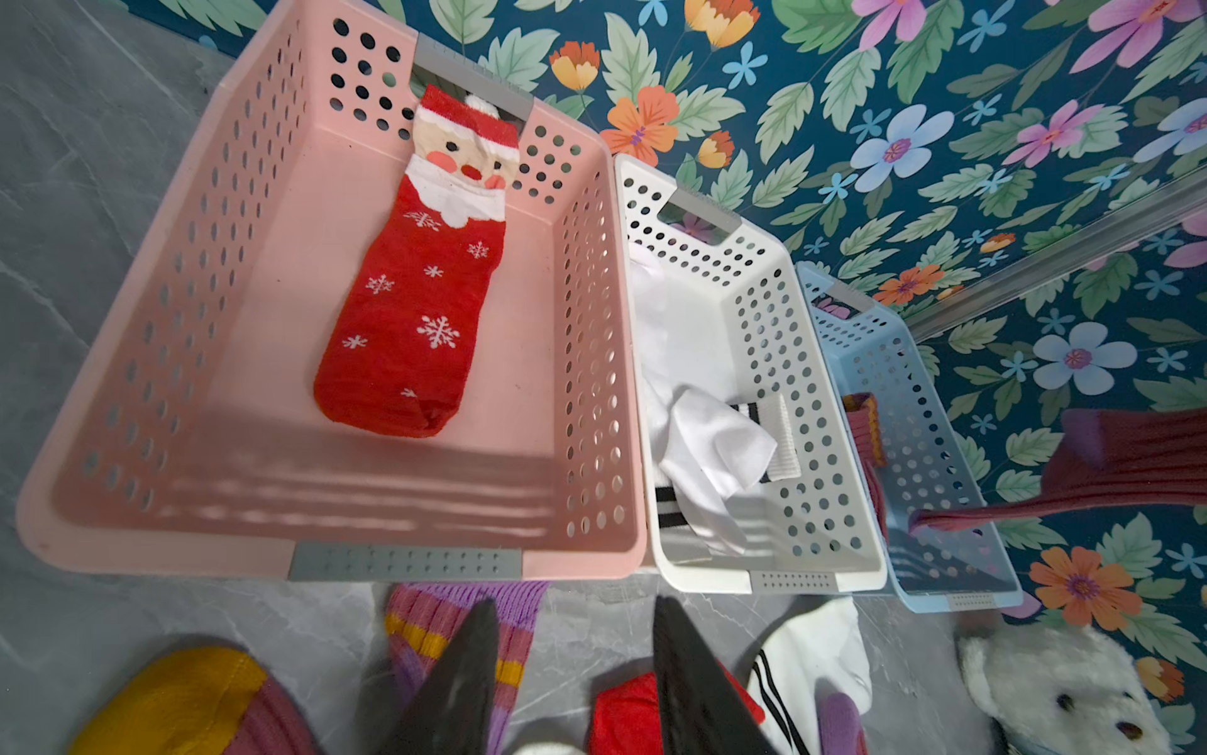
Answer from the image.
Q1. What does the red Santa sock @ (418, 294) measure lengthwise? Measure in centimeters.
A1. 21.9 cm

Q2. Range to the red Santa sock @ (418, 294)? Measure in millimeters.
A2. 271 mm

